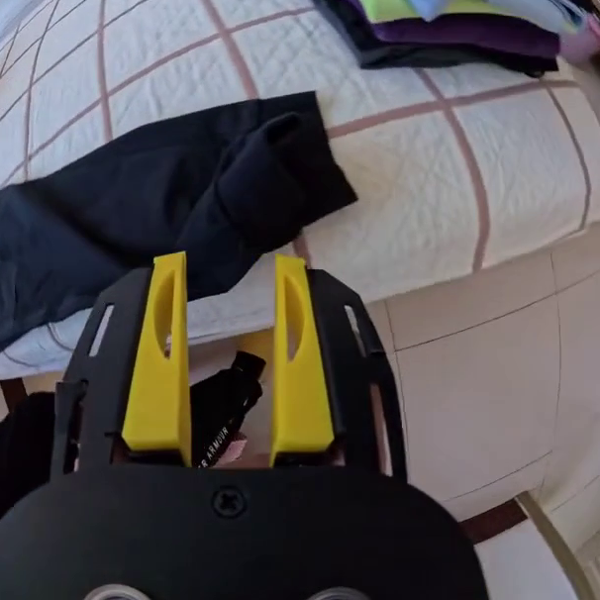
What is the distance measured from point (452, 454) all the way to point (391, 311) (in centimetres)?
65.1

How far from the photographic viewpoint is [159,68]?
26.6cm

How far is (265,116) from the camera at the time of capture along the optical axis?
254 millimetres

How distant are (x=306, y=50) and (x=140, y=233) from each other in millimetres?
298

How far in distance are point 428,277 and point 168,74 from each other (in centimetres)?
41.5

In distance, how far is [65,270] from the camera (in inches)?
10.77

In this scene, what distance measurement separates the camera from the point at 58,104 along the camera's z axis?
0.914 ft

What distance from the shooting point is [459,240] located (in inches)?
10.95

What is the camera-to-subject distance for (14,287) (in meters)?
0.283

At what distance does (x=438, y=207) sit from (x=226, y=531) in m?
0.304

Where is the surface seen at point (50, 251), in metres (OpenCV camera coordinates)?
(-0.333, -0.066, 0.270)

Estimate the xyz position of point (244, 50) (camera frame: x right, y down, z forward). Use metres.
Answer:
(-0.051, -0.312, 0.259)

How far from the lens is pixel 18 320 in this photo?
28.8 cm

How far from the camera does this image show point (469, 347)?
91.4cm

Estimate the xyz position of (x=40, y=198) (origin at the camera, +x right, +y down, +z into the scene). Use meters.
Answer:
(-0.370, -0.152, 0.267)

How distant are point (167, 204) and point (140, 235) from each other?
0.157 feet

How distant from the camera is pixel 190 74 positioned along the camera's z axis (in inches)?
10.40

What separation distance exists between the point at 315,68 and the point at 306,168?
141 mm
